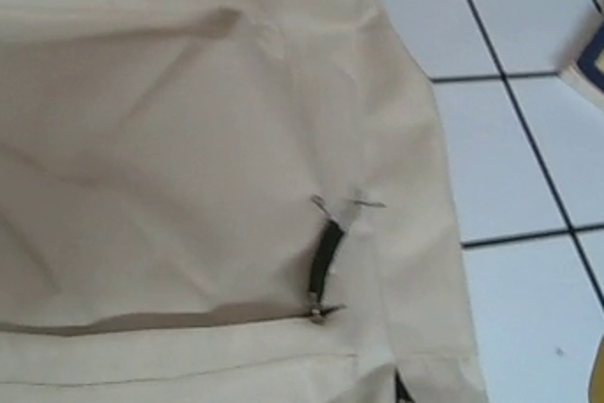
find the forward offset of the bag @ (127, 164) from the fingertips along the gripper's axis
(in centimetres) 19.4 cm.
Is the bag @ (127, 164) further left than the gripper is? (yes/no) Yes.
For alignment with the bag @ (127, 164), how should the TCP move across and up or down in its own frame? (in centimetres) Left 5.3 cm, then down 8.7 cm.
